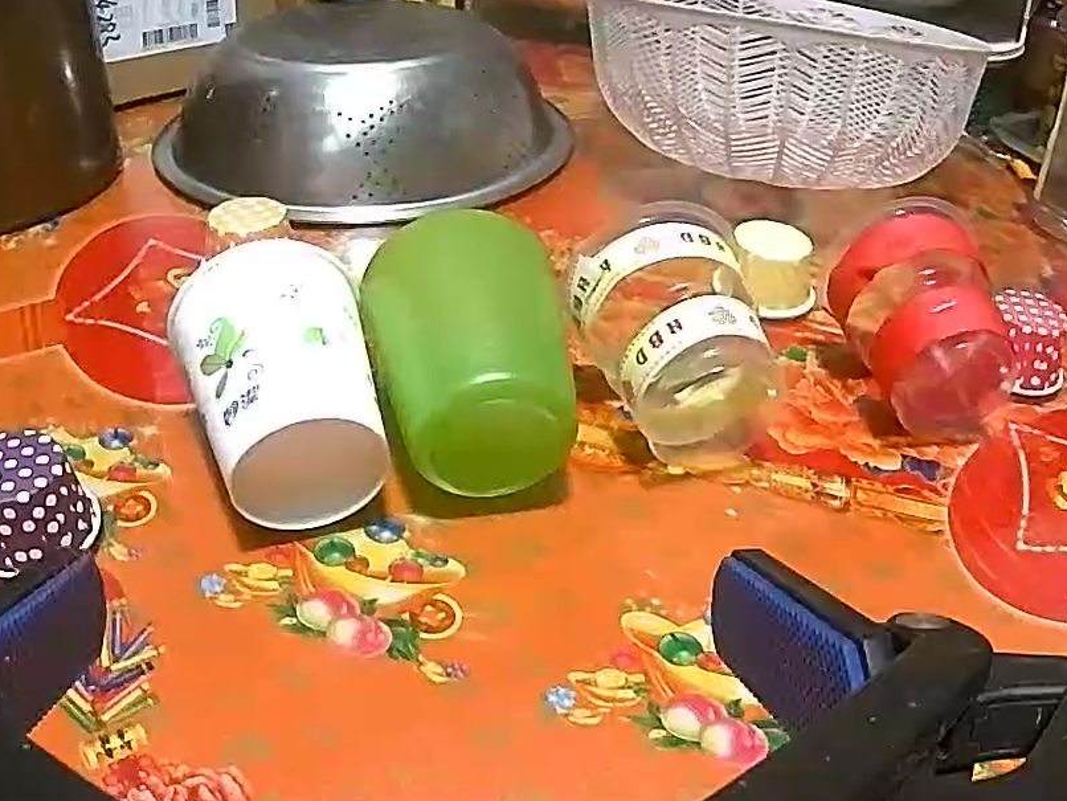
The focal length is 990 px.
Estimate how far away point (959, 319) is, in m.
0.322
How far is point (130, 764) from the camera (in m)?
0.247
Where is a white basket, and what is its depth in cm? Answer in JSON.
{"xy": [785, 78], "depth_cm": 42.8}
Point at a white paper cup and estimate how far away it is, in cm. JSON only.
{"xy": [276, 383], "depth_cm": 29.9}
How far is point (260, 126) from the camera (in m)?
0.523
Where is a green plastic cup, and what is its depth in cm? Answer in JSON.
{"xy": [470, 352], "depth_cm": 31.1}
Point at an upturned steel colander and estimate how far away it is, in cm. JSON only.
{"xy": [364, 118], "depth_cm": 51.3}
